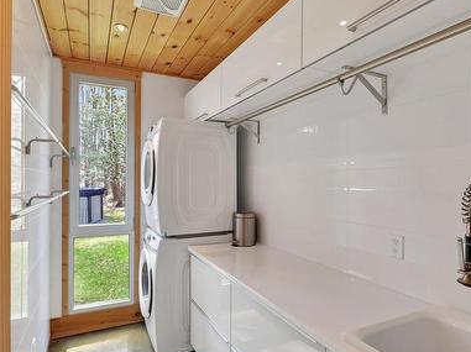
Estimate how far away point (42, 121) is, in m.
1.24
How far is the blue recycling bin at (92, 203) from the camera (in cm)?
282.6
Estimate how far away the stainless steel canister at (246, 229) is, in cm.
233.6
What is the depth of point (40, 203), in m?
1.24
